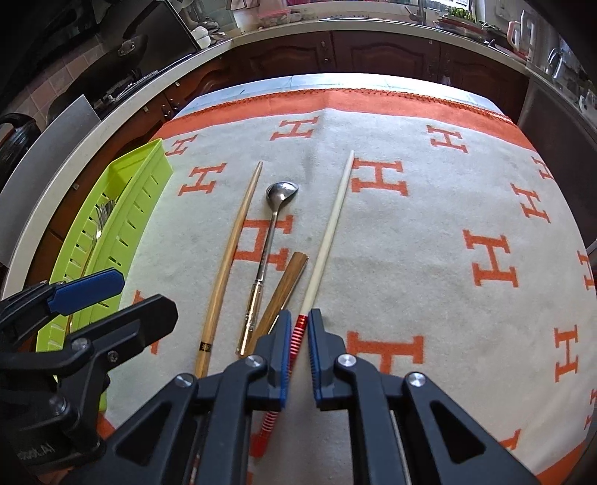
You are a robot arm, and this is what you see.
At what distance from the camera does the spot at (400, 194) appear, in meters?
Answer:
Maybe 0.159m.
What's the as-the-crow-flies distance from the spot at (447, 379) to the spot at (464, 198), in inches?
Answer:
Estimated: 5.5in.
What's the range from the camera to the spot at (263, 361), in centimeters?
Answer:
It's roughly 7.7cm from the lens.
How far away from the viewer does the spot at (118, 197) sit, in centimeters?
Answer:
23.2cm.
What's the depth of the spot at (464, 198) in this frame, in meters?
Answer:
About 0.148m.
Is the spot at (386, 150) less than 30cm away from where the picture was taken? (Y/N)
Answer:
Y.
